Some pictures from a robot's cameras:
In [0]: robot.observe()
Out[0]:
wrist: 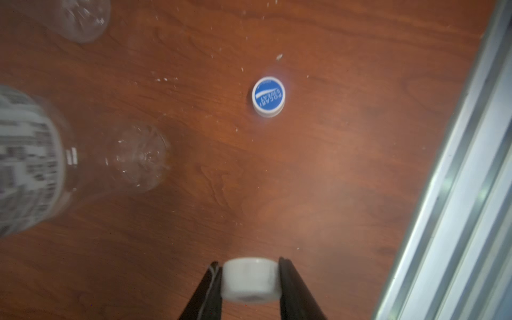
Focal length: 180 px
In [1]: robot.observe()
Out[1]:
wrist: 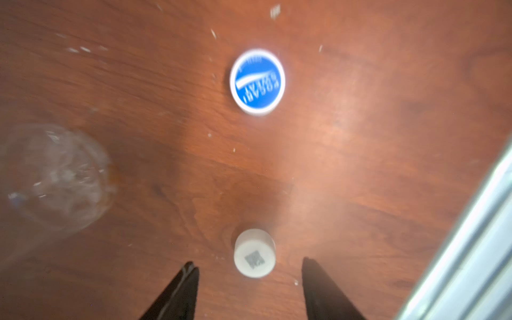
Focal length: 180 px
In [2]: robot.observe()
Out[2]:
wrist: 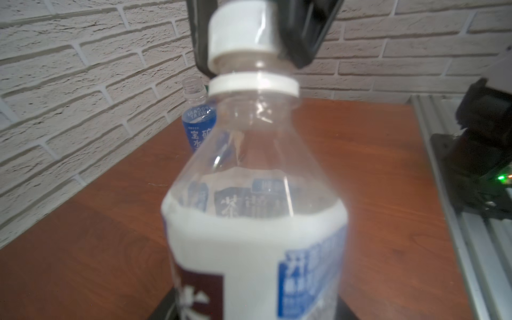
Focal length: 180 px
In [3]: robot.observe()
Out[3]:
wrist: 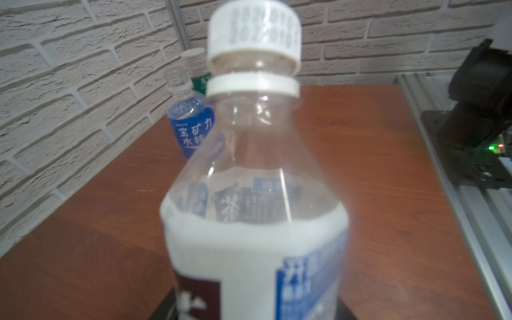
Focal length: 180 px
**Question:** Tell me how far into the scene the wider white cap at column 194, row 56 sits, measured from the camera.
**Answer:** about 26.9 cm

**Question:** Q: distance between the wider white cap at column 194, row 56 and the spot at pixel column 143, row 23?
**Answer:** about 46.5 cm

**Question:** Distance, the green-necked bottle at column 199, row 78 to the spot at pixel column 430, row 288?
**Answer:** about 40.0 cm

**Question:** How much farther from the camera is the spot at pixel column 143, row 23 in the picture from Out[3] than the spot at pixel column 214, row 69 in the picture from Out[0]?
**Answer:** 38.0 cm

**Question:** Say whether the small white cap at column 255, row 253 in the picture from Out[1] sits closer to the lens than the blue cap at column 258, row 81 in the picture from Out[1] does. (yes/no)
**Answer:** no

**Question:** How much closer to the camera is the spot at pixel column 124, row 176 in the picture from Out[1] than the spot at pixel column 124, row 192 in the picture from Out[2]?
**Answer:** 28.6 cm

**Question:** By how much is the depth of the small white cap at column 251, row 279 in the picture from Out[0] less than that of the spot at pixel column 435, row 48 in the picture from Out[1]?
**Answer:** 2.6 cm

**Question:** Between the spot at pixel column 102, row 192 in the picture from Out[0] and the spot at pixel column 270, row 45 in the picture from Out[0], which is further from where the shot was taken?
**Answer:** the spot at pixel column 102, row 192 in the picture from Out[0]

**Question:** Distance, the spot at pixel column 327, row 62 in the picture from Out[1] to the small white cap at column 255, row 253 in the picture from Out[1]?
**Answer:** about 12.4 cm

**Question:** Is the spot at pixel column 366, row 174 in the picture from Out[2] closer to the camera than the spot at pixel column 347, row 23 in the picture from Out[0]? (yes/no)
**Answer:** no

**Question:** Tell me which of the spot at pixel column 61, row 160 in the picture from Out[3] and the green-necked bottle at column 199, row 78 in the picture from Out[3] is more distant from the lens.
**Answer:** the spot at pixel column 61, row 160 in the picture from Out[3]

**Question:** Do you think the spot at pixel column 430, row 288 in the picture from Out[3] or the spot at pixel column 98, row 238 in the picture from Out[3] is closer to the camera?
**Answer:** the spot at pixel column 430, row 288 in the picture from Out[3]

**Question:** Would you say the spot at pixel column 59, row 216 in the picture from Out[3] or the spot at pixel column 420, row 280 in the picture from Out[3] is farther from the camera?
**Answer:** the spot at pixel column 59, row 216 in the picture from Out[3]

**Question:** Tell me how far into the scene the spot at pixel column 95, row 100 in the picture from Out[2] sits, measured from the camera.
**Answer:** about 46.6 cm

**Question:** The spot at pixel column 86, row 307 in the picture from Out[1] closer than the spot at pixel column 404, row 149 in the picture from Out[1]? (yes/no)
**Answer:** no

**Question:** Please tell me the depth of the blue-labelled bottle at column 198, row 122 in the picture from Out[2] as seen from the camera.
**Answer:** about 25.5 cm

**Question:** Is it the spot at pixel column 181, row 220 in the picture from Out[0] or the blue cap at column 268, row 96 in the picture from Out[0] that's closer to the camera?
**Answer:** the blue cap at column 268, row 96 in the picture from Out[0]

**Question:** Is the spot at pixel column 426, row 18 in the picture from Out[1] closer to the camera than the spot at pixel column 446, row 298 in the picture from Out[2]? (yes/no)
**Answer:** yes

